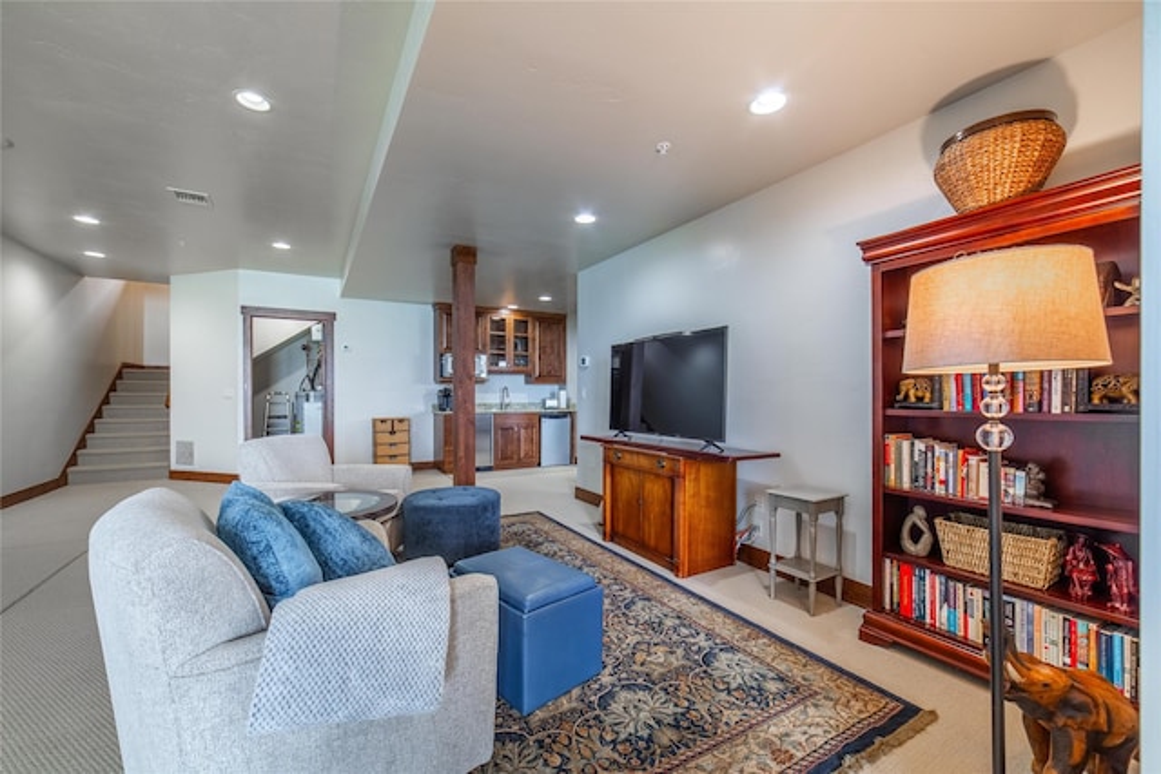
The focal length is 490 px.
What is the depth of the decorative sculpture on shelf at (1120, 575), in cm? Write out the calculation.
Edges: (1114, 543), (1127, 615)
Physical span: about 25.2 cm
Span in pixels = sqrt((1127 - 1114)^2 + (615 - 543)^2) = 73 px
Distance = focal length * physical span / span in pixels = 490 * 25.2 / 73 = 169.2 cm
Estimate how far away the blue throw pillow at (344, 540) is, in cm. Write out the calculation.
Edges: (279, 503), (394, 563)
Physical span: about 41.1 cm
Span in pixels = sqrt((394 - 279)^2 + (563 - 503)^2) = 130 px
Distance = focal length * physical span / span in pixels = 490 * 41.1 / 130 = 154.9 cm
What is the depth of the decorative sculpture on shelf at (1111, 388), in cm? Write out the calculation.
Edges: (1089, 390), (1139, 390)
Physical span: about 17.3 cm
Span in pixels = 1139 - 1089 = 50 px
Distance = focal length * physical span / span in pixels = 490 * 17.3 / 50 = 169.5 cm
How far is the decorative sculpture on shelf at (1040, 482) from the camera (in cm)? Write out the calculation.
Edges: (1037, 463), (1038, 507)
Physical span: about 16.8 cm
Span in pixels = sqrt((1038 - 1037)^2 + (507 - 463)^2) = 44 px
Distance = focal length * physical span / span in pixels = 490 * 16.8 / 44 = 187.1 cm
